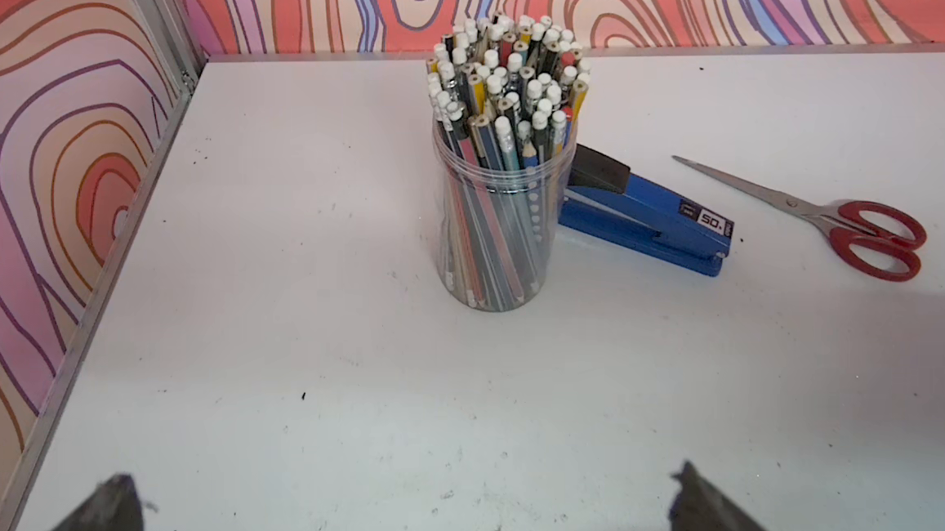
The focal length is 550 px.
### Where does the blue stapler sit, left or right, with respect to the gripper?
right

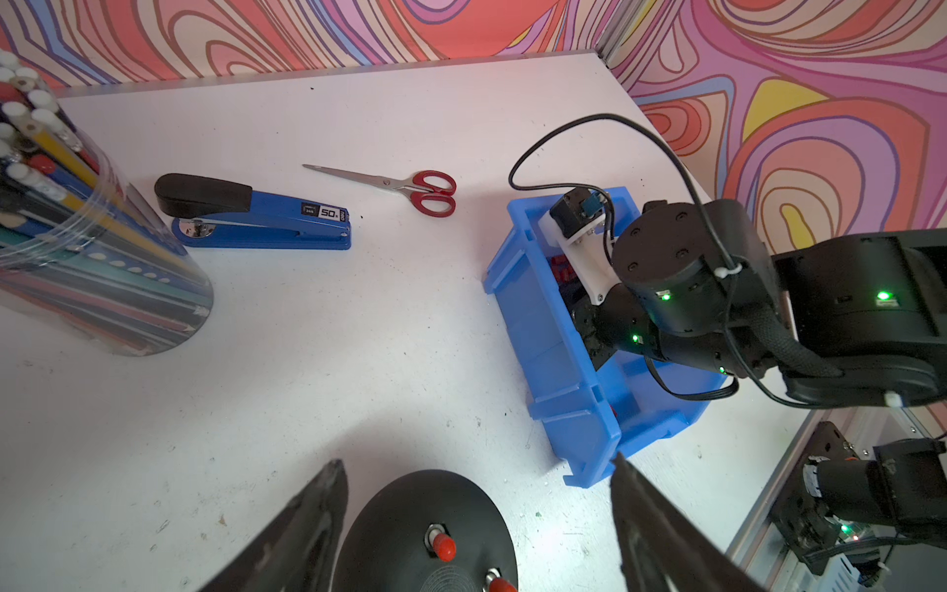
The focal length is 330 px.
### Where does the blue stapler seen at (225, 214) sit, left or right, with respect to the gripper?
left

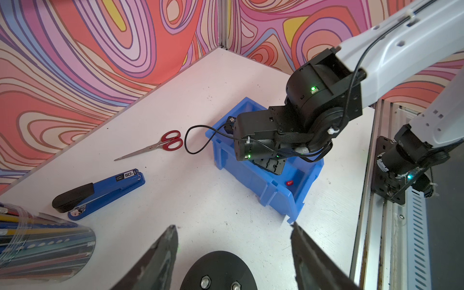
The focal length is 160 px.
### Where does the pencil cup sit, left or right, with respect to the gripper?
left

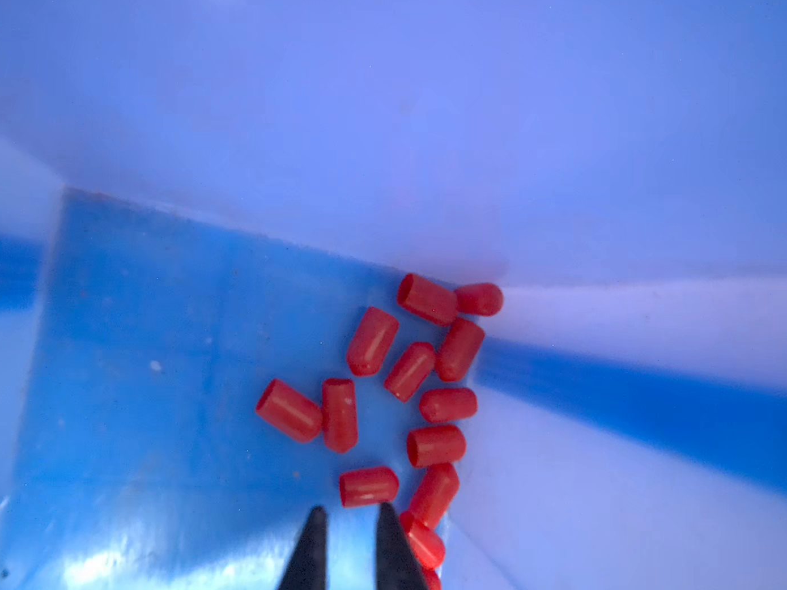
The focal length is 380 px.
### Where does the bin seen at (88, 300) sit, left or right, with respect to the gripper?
left

